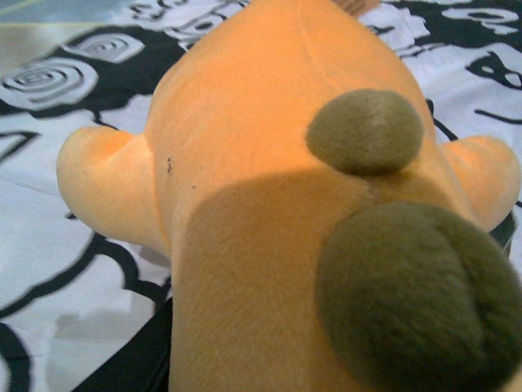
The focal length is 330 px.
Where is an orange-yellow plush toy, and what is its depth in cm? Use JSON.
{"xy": [303, 202], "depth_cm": 6.5}
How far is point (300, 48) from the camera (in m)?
0.097
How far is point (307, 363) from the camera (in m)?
0.060
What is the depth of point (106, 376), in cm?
6.0
